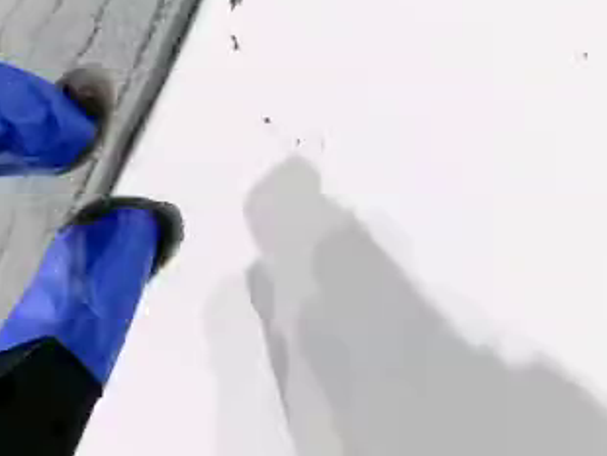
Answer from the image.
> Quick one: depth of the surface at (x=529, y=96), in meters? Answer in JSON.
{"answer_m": 0.118}
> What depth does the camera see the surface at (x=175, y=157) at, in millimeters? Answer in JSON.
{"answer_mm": 182}
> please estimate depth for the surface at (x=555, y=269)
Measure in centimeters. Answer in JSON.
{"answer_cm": 11.5}
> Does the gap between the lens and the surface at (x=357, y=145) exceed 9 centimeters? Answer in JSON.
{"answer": true}
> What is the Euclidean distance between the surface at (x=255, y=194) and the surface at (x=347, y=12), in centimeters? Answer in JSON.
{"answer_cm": 3.7}
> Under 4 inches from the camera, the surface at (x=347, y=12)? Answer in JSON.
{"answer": false}
